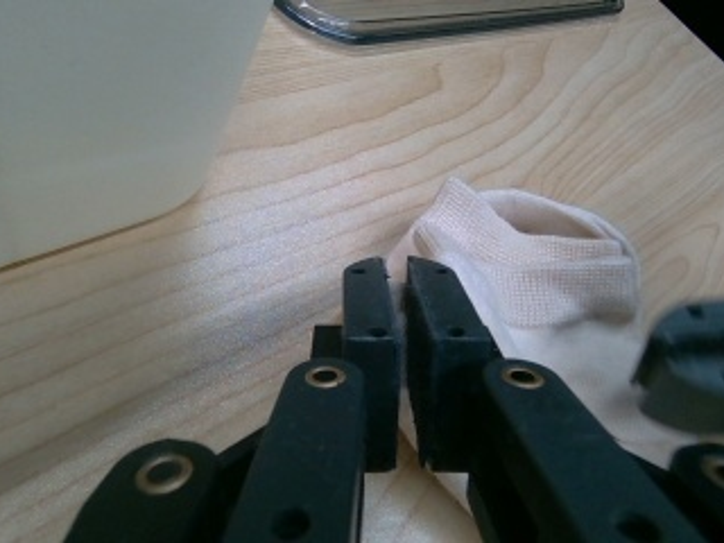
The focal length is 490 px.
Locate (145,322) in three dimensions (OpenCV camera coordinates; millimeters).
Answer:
(-49, 12, 109)

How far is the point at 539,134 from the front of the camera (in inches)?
8.83

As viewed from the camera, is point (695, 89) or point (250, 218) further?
point (695, 89)

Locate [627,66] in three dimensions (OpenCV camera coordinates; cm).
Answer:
(16.7, -12.9, 31.4)

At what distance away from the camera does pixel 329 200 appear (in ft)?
0.49

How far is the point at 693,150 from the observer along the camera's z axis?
0.954 ft

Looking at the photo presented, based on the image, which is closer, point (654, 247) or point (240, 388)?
point (240, 388)

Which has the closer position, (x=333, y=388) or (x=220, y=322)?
(x=333, y=388)

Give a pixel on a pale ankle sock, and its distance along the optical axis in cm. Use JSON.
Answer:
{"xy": [528, 265], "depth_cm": 13.6}

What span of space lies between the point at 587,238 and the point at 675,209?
0.13 meters

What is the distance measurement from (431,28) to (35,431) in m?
0.22

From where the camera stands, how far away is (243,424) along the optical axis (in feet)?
0.35

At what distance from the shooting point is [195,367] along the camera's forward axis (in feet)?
0.36

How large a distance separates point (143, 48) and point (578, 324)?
13.0 centimetres

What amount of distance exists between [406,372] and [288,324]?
0.04m

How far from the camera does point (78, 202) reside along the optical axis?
0.09m

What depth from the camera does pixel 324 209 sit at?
14.8 cm

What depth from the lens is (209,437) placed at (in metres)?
0.10
